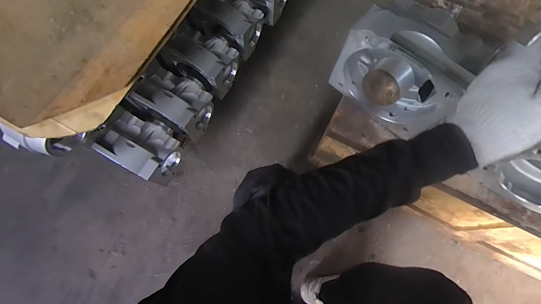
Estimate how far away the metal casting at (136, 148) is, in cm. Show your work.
Edge pixels: (104, 130), (175, 171)
True size ≈ 22.7 cm
Size in pixels = √((175 − 104)² + (171 − 130)²) = 82 px
Focal length ≈ 280 px
Depth = focal length × true size ÷ size in pixels = 280 × 22.7 ÷ 82 = 77.5 cm
